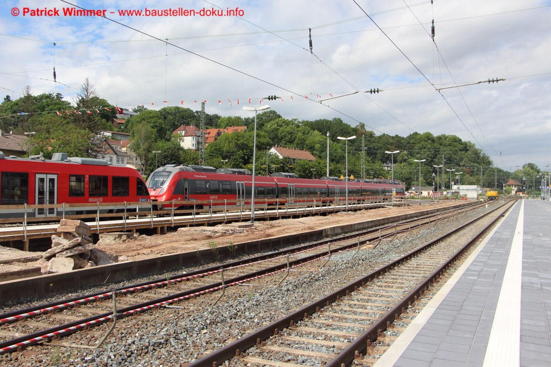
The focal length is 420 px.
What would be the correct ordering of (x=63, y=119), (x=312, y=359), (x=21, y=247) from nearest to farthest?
(x=312, y=359) < (x=21, y=247) < (x=63, y=119)

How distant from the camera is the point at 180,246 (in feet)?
52.3

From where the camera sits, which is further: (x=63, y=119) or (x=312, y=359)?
(x=63, y=119)

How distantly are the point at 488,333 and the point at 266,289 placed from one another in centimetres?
502

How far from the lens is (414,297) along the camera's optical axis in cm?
876

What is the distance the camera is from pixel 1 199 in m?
16.8

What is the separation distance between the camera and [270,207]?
33219 millimetres

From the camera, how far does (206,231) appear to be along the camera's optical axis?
19.9 metres

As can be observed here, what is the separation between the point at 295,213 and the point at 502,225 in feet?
46.7

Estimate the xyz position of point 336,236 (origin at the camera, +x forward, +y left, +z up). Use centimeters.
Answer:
(2325, -335, -294)

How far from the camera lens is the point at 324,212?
128ft

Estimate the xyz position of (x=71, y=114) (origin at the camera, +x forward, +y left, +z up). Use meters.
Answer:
(54.97, 26.58, 8.97)

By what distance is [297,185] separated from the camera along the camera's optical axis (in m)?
39.2

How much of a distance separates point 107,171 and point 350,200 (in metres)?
32.2

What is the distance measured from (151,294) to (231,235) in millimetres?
10494

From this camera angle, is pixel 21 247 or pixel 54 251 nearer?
pixel 54 251

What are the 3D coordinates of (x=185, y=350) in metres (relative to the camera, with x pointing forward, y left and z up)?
(6.04, 1.28, -2.39)

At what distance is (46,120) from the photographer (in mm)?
51750

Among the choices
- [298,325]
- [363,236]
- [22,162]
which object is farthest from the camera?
[363,236]

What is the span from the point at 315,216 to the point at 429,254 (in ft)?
60.0

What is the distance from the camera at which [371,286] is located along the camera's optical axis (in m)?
10.3

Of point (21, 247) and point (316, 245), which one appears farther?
point (316, 245)

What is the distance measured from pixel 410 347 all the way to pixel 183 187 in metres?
22.4
